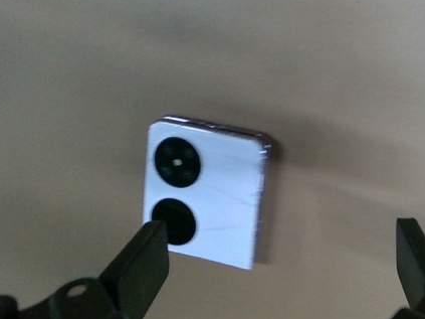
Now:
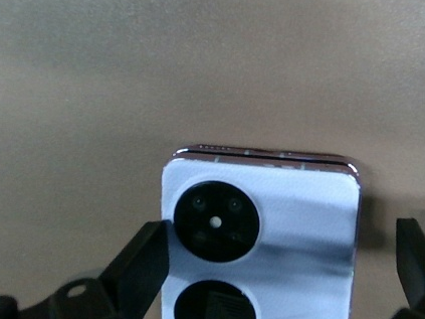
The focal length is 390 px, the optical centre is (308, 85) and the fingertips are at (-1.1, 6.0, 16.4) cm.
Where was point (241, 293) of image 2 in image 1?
[188, 208]
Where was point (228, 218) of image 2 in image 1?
[185, 161]
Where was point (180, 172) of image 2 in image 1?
[159, 129]
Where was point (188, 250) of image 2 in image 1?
[159, 177]
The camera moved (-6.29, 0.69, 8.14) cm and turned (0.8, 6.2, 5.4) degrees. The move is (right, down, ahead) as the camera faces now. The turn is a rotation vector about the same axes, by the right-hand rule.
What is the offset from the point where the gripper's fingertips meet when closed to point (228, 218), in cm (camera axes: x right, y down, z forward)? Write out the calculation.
Same point in image 1: (185, 161)
Lens distortion: small
With the camera's turn undone = (185, 161) rotated by (-0.8, -6.2, -5.4) degrees = (145, 184)
Parallax in x = 145 - 228 = -83 px
Pixels from centre = 145 - 308 = -163 px
Depth = (focal length * move right - pixels from centre * move ahead) / parallax = (390 * (-6.29) - (-163) * 8.14) / (-83) = (-2453.1 - (-1326.82)) / (-83) = -1126.28 / (-83) = 13.6 cm
Right of the camera = (x - centre x) * depth / focal length = (228 - 308) * 13.6 / 390 = -2.8 cm
Down from the camera = (y - centre y) * depth / focal length = (218 - 85) * 13.6 / 390 = 4.6 cm
From the fingertips = (right, down, depth) - fingertips = (-2.8, 4.6, 13.6) - (-1.1, 6.0, 16.4) = (-1.7, -1.4, -2.8) cm
Would the fingertips close on that exact spot? maybe
